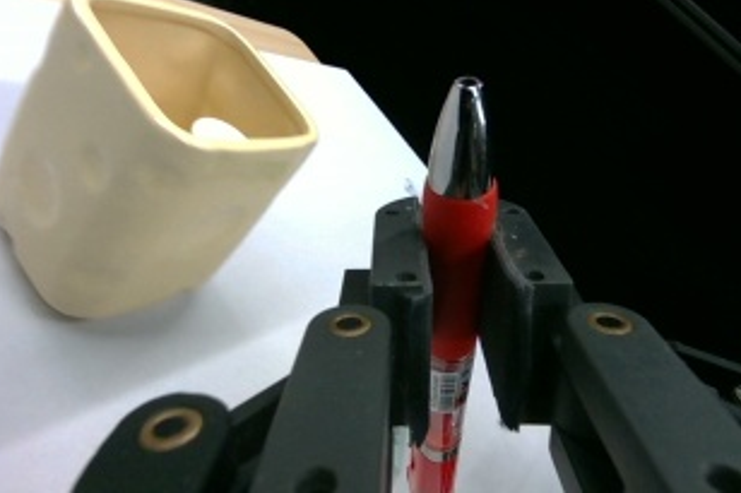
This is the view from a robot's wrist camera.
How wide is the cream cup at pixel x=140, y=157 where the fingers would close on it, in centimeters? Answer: 10.3 centimeters
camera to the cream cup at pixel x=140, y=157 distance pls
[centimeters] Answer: 16.9 centimeters
